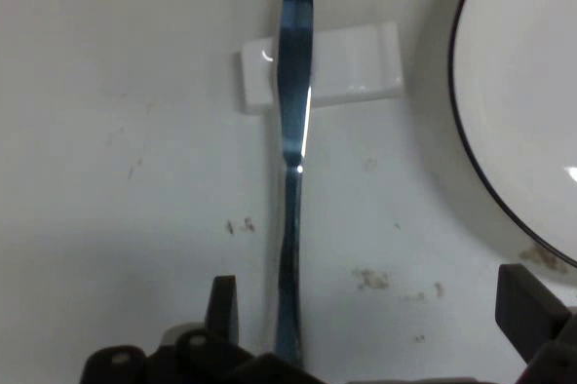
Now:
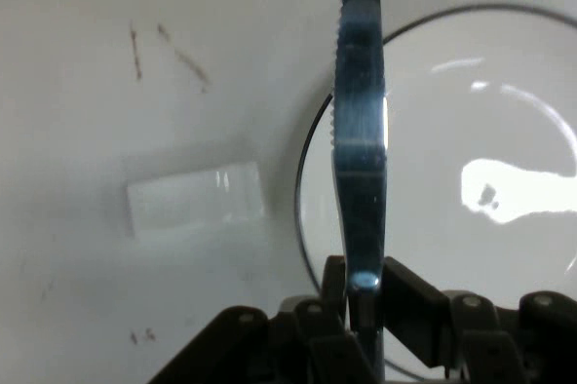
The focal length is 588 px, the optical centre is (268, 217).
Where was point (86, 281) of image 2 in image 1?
[181, 159]
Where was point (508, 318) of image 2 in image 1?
out of view
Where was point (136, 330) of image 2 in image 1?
[233, 219]
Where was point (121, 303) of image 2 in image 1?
[218, 187]
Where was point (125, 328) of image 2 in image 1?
[219, 216]
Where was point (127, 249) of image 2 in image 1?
[230, 126]
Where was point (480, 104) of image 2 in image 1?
out of view
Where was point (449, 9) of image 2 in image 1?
out of view
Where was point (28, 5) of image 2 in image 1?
out of view
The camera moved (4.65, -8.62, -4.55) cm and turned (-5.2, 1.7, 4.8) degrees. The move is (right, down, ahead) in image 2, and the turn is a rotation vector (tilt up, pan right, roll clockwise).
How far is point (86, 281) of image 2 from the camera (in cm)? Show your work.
Same point in image 1: (181, 159)
Lens distortion: small
Without the rotation = (181, 159) rotated by (5.2, -1.7, -4.8) degrees = (155, 113)
Disparity in y = 113 − 281 = -168 px
Pixels from centre = 113 − 217 = -104 px
Depth = (focal length × move down − pixels from centre × move ahead) / disparity = (588 × (-8.62) − (-104) × (-4.55)) / (-168) = (-5068.56 − 473.2) / (-168) = -5541.76 / (-168) = 33.0 cm
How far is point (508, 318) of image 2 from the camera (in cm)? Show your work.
Same point in image 1: out of view, so can't triangulate
Depth ≈ 15.2 cm
